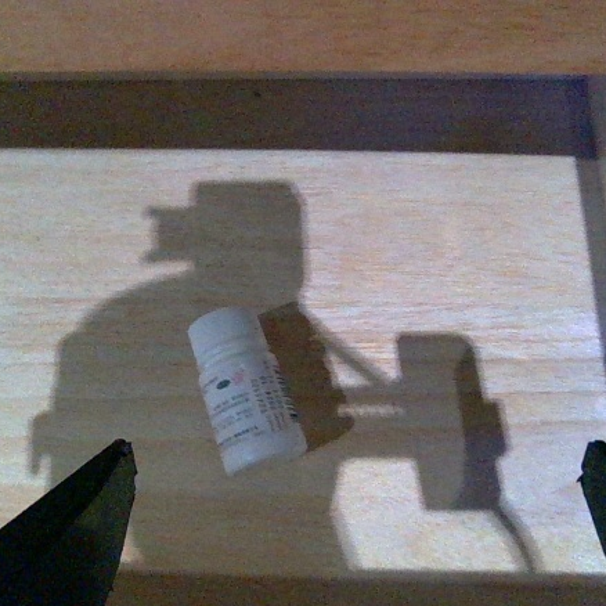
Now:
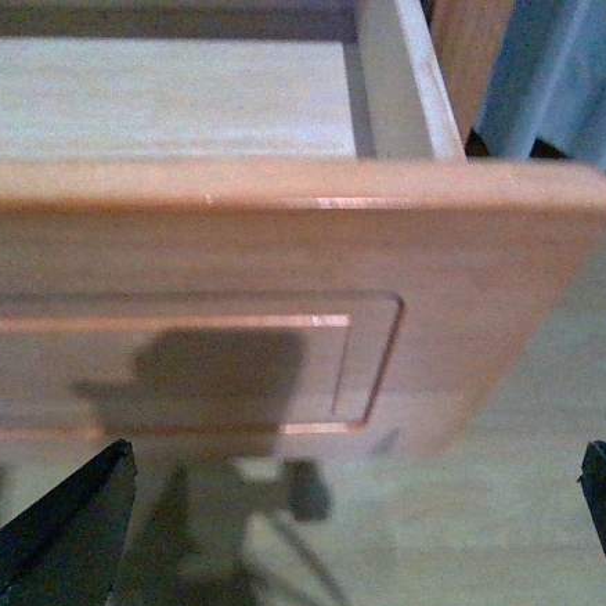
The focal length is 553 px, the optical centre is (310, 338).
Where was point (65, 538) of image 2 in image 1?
on the gripper
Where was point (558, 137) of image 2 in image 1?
out of view
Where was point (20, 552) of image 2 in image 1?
on the gripper
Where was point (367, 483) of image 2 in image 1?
hidden
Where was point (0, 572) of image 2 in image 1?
on the gripper
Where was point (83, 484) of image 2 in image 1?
on the gripper
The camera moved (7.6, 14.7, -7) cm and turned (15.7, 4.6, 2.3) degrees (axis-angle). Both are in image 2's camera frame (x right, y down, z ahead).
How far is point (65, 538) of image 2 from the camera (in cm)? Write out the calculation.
Same point in image 1: it moves with the camera, so can't triangulate
Estimated depth ~ 7.7 cm
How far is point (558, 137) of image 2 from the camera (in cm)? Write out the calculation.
Same point in image 1: out of view, so can't triangulate
Estimated depth ~ 70.4 cm
